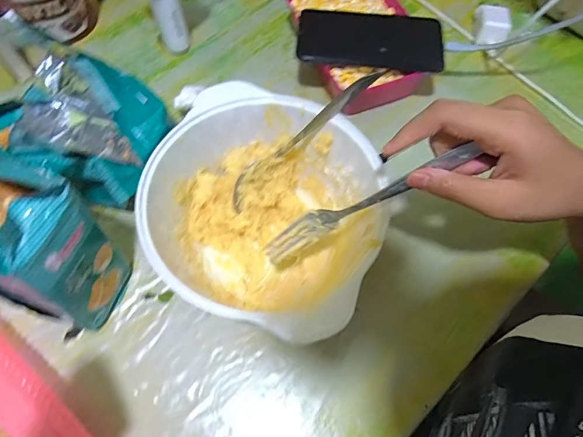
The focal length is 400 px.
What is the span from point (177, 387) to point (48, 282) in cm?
14.0

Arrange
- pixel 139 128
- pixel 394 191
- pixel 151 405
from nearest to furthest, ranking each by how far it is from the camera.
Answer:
pixel 394 191
pixel 151 405
pixel 139 128

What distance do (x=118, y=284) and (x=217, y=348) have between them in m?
0.10

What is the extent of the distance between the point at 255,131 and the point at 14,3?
311 millimetres

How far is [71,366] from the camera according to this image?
34.2 cm

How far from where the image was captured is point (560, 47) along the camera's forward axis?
49.5cm

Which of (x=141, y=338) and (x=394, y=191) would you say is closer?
(x=394, y=191)

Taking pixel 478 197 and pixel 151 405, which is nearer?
pixel 478 197

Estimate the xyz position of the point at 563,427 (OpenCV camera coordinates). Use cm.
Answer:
(13.8, 10.6, 20.0)

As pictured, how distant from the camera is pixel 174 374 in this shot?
338mm

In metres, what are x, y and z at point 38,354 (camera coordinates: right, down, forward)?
(-0.218, 0.118, 0.342)

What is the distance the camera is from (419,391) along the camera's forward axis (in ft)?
1.09

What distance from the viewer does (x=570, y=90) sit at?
1.503 feet

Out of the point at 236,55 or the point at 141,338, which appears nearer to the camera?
the point at 141,338

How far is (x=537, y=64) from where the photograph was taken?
48.2 cm

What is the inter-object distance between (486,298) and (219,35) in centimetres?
42.4

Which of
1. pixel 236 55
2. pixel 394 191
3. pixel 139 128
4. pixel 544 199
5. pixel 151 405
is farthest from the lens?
pixel 236 55

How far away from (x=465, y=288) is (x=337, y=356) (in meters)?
0.13

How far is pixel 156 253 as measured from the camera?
27.7 centimetres

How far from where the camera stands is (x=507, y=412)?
242 mm

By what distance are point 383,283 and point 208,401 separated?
0.601 ft

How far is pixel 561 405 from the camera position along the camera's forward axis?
0.691 feet

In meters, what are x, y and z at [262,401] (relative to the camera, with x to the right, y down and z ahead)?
(-0.024, 0.153, 0.330)
